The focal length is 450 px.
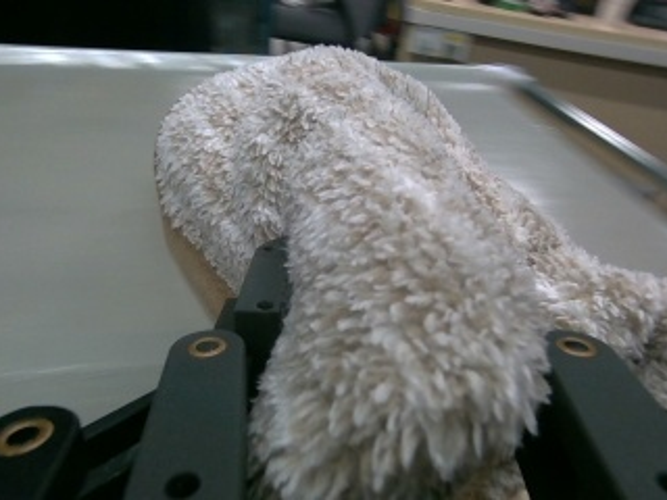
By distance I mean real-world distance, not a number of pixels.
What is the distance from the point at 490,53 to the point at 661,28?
21.20 inches

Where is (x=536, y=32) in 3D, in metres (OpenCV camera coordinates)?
(0.584, -0.627, 1.300)

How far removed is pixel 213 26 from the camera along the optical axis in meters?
1.466

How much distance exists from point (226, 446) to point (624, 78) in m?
1.609

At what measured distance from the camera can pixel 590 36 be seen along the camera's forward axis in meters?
1.280

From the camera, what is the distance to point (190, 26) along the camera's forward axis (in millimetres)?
1372

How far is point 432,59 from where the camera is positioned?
141.7cm

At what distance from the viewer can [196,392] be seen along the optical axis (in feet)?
0.199

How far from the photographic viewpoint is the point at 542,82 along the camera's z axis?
1.370 meters

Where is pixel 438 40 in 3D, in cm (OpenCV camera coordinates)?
(32.0, -63.9, 138.0)

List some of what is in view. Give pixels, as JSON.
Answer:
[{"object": "cloth", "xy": [378, 313]}]

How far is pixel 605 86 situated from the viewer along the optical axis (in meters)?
1.335

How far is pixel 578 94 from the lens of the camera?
136.3cm
